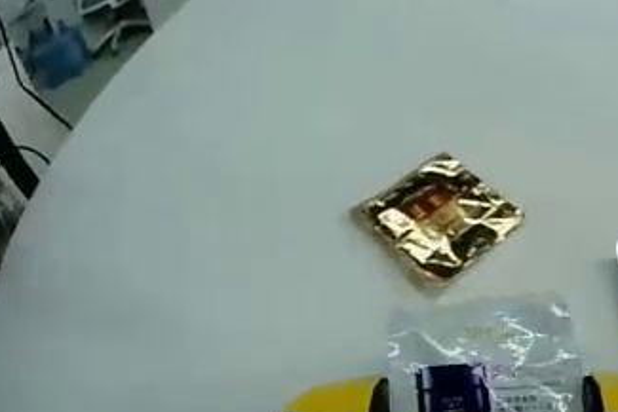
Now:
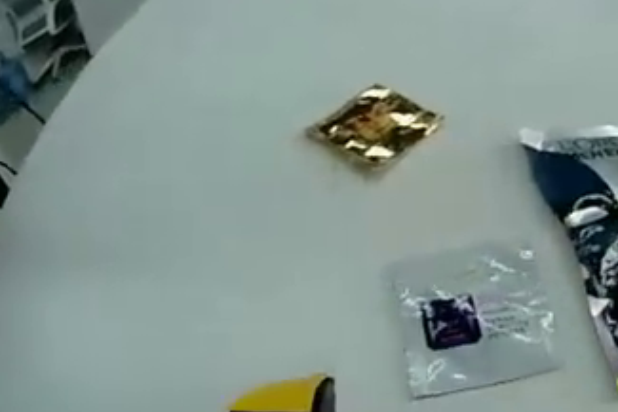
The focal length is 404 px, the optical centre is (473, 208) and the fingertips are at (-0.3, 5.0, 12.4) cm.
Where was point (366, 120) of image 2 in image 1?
[430, 207]
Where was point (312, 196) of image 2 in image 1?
[359, 302]
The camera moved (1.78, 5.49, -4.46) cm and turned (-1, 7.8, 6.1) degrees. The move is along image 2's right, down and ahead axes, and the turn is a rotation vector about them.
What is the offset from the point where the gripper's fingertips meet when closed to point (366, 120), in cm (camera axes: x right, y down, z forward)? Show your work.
Match in image 1: (430, 207)
Lens distortion: small
With the camera's turn undone = (430, 207) rotated by (1, -7.8, -6.1) degrees = (373, 208)
Disparity in y = 208 − 120 = 88 px
Pixels from centre = 208 − 208 = 0 px
Depth = (focal length × move down − pixels from centre × move ahead) / disparity = (404 × 5.49 − 0 × (-4.46)) / 88 = (2217.96 − 0) / 88 = 2217.96 / 88 = 25.2 cm
Right of the camera ≈ -7.0 cm
Down from the camera ≈ -5.8 cm
From the fingertips = (right, down, depth) − fingertips = (-7.0, -5.8, 25.2) − (-0.3, 5.0, 12.4) = (-6.7, -10.8, 12.8) cm
Is that point where the fingertips would close? no
